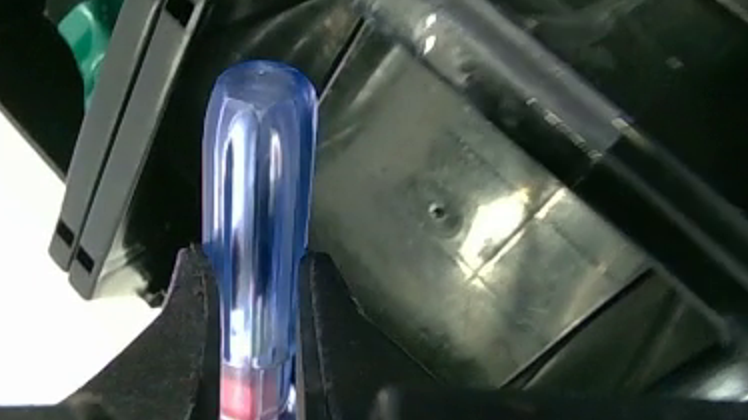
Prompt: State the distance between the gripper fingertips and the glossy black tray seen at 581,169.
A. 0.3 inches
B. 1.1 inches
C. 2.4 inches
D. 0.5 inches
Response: C

